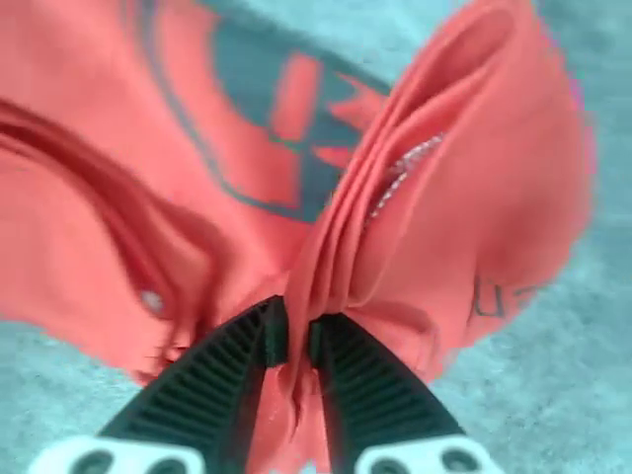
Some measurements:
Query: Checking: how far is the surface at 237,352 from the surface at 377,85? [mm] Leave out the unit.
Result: 88
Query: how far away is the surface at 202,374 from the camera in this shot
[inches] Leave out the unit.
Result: 3.7
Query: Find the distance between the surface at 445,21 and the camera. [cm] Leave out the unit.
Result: 12.9
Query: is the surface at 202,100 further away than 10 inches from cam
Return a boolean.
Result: False
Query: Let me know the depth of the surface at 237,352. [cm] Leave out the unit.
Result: 10.2
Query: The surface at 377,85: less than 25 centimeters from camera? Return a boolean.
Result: True
